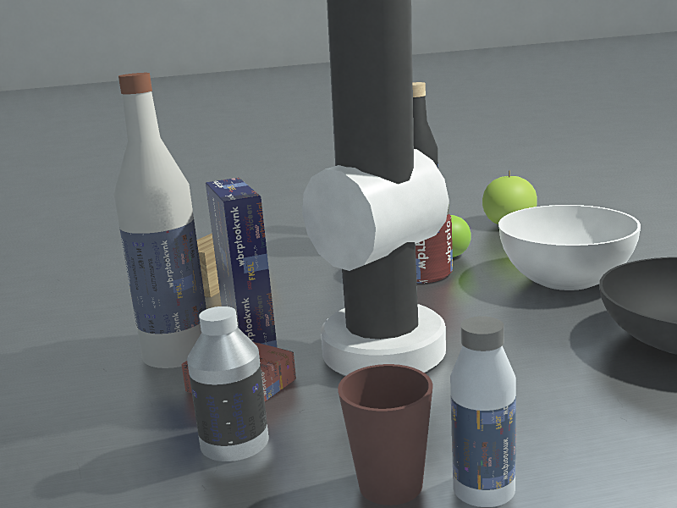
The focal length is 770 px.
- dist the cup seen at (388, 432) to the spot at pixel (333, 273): 51.8 centimeters.
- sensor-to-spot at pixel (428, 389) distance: 55.7 centimeters.
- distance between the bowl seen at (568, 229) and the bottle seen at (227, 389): 58.0 centimeters.
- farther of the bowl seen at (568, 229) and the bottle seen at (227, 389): The bowl.
